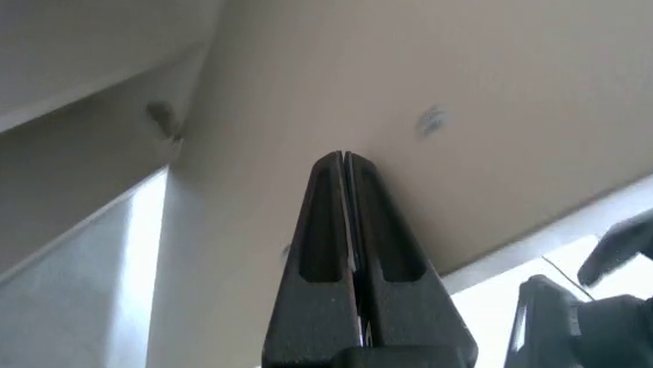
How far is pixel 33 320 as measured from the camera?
21.16 inches

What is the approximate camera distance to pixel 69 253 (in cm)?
59.7

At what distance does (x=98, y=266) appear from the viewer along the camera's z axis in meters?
0.618

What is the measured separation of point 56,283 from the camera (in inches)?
22.53

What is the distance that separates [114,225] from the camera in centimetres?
65.7

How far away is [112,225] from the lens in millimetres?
655

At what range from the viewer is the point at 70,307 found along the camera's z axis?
1.864ft
